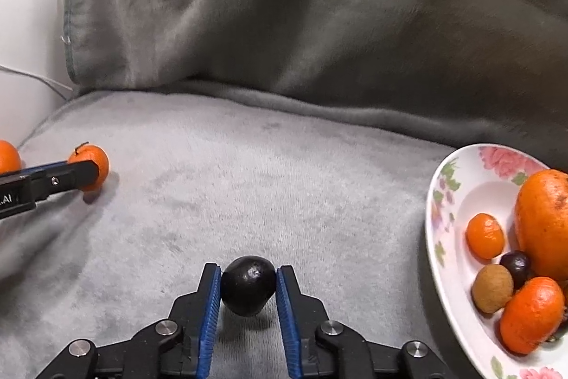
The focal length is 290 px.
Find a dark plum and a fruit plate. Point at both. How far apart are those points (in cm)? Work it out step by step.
Dark plum: pixel (248, 285), depth ≈ 11.4 cm
Fruit plate: pixel (470, 168), depth ≈ 14.5 cm
Offset in the image plane ≈ 15.8 cm
Depth offset = 14.5 − 11.4 = 3.1 cm
Total distance = √(offset in the image plane² + depth offset²) = √(15.8² + 3.1²) = 16.1 cm
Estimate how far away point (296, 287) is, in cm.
10.3
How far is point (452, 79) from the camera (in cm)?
16.2
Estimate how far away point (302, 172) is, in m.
0.196
